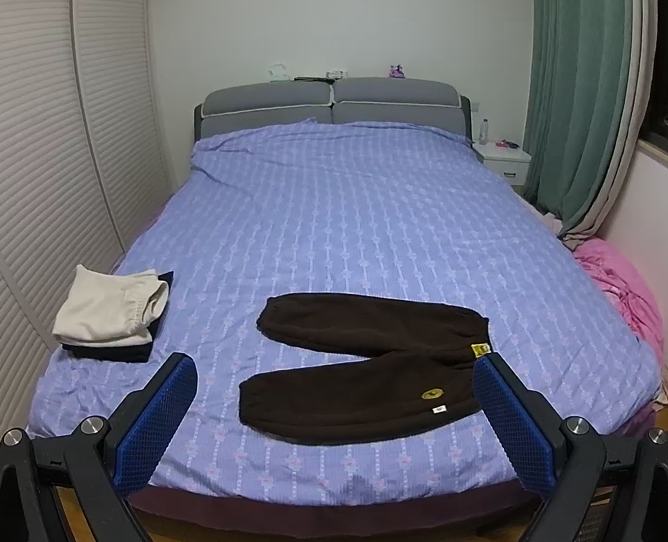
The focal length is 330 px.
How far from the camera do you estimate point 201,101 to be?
2.149 m

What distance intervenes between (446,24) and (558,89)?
2.980ft

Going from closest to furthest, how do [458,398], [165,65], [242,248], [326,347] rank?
1. [458,398]
2. [326,347]
3. [242,248]
4. [165,65]

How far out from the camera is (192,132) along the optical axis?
90.26 inches

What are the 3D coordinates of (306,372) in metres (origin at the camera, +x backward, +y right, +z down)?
(-0.662, -0.055, 0.207)

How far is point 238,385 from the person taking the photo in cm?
66.6

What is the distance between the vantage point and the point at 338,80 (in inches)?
78.19

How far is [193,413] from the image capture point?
0.608 m

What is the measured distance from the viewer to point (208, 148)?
1.740m

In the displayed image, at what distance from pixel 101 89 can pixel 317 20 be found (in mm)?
1499

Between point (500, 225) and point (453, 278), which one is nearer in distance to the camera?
point (453, 278)

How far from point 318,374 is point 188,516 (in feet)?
1.604

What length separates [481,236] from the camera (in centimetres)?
108.4

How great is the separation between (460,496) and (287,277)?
70.4cm

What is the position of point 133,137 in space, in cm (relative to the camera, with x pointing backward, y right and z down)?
(-188.2, -139.5, -91.0)

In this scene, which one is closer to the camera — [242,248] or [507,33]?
[242,248]

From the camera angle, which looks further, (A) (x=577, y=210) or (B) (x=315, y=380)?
(A) (x=577, y=210)

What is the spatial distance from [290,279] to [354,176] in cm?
74.1

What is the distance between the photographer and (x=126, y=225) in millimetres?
1900

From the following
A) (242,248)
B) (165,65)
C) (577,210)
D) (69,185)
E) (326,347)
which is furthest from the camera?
(165,65)

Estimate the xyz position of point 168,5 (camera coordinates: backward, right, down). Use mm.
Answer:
(-1653, -1239, -1951)

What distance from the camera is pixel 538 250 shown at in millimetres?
1010

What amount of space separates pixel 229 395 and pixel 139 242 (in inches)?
31.29
